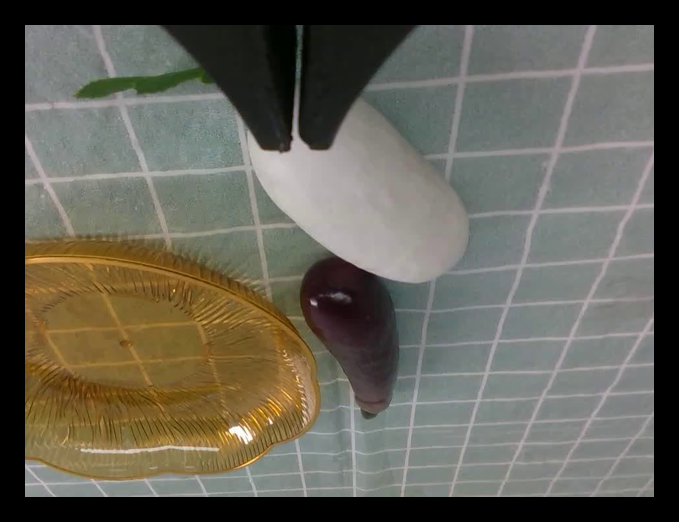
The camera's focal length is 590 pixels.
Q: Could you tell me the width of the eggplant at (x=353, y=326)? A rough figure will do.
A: 4cm
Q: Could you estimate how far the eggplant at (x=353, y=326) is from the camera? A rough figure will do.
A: 30cm
